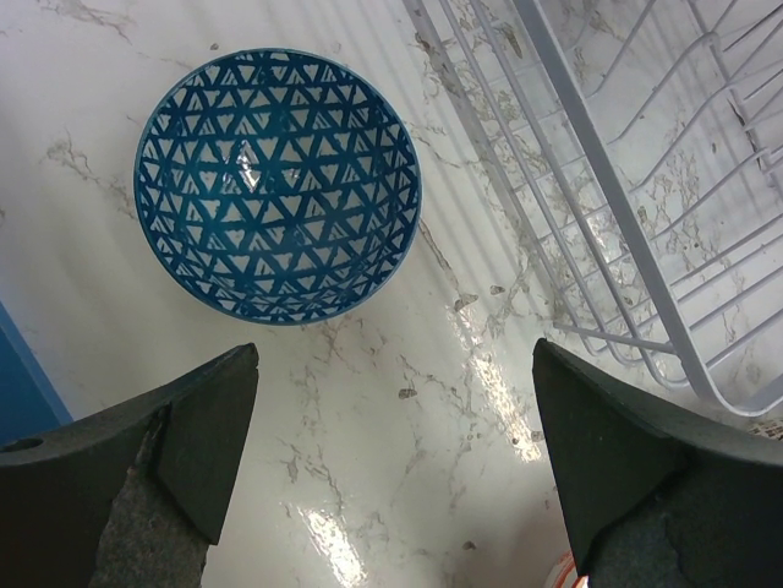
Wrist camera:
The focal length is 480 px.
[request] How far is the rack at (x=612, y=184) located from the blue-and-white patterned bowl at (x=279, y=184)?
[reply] About 6.2 in
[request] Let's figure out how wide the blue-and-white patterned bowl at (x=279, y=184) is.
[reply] About 4.6 in
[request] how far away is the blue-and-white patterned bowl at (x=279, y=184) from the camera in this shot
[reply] About 9.7 in
